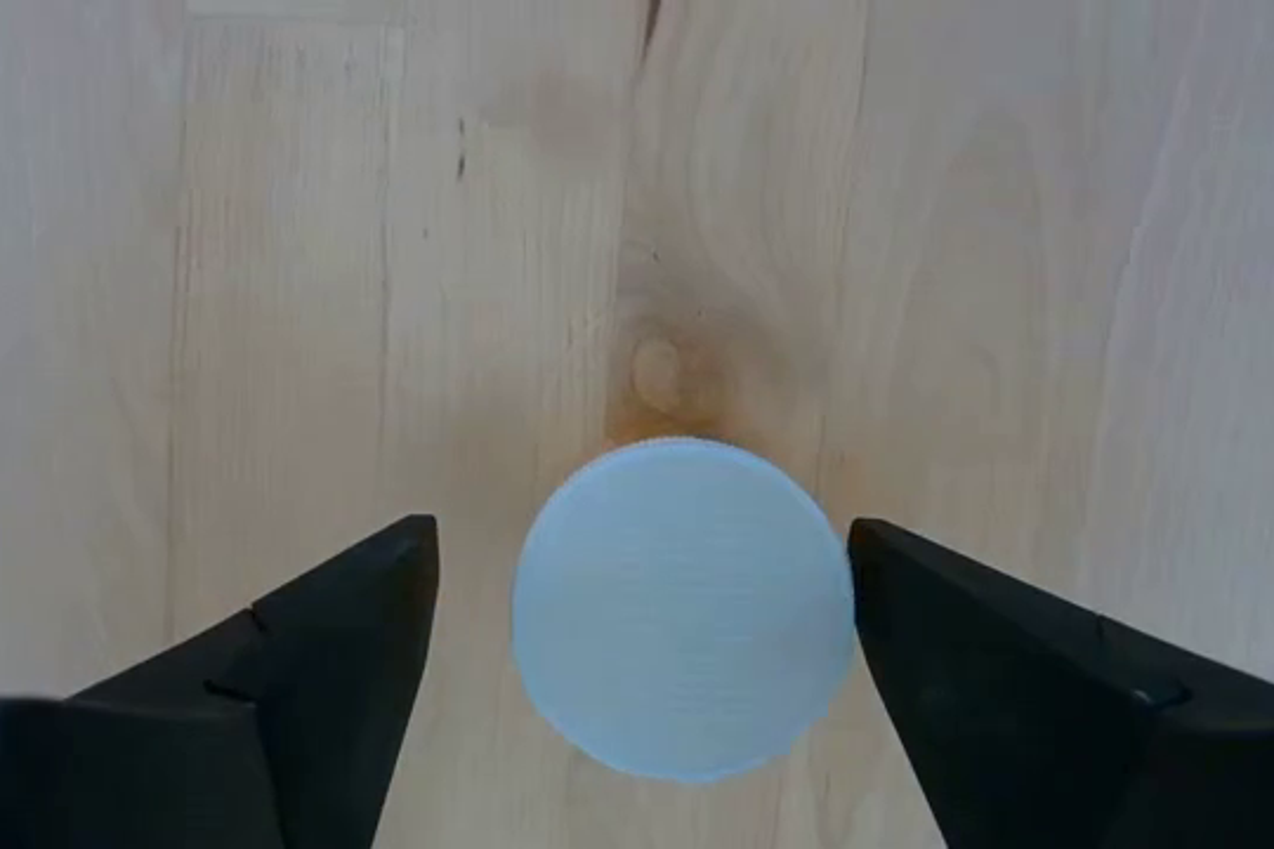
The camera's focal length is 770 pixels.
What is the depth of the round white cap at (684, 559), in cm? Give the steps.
Actual size ~ 4.5 cm
Opposite edges: (684, 439), (684, 779)
Apparent size = 779 - 439 = 340 px
Distance = focal length * actual size / apparent size = 770 * 4.5 / 340 = 10.2 cm
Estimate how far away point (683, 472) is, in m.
0.096
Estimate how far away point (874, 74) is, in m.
0.154
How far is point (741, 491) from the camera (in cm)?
9.6
